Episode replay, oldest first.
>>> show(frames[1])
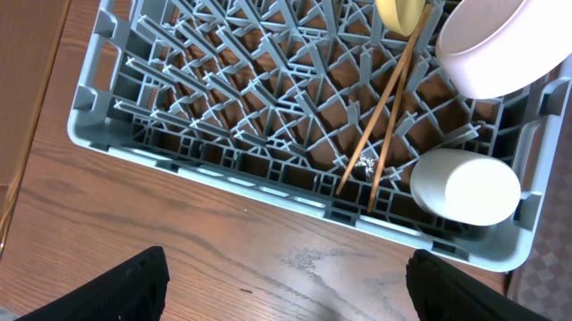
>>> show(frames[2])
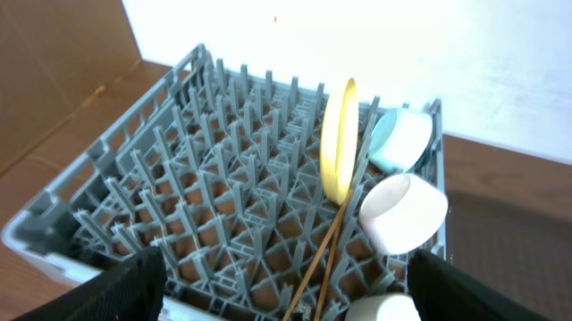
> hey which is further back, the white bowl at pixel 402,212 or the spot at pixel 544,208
the spot at pixel 544,208
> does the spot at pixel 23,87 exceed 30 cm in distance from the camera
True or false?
true
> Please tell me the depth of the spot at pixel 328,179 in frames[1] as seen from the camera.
about 35.4 cm
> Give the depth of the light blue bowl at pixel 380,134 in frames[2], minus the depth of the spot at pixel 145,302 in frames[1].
38.8 cm
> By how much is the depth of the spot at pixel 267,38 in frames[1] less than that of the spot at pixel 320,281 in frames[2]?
7.5 cm
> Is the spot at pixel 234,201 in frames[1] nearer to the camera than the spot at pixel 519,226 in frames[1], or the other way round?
the spot at pixel 519,226 in frames[1]
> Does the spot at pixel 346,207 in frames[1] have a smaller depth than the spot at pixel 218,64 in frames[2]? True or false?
true
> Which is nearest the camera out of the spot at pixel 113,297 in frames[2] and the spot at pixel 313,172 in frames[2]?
the spot at pixel 113,297 in frames[2]
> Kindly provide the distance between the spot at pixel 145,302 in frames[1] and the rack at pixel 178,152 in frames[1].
about 34.4 cm
